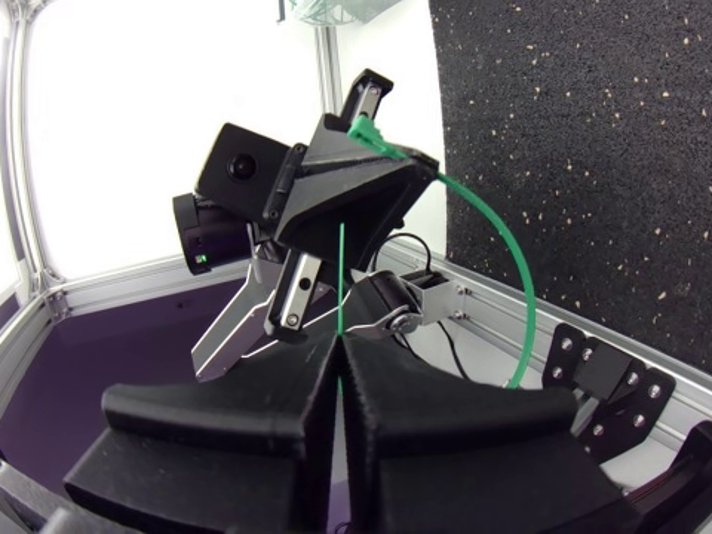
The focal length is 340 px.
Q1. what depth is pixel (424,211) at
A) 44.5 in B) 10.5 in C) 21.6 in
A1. C) 21.6 in

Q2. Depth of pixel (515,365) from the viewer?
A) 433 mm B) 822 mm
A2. A) 433 mm

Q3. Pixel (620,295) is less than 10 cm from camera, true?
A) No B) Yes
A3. A) No

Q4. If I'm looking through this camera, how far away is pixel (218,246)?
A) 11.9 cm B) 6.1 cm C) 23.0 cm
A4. C) 23.0 cm

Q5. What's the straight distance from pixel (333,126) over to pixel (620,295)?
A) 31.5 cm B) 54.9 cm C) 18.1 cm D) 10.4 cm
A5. A) 31.5 cm

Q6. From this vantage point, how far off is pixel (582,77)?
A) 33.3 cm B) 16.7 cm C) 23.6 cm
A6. C) 23.6 cm

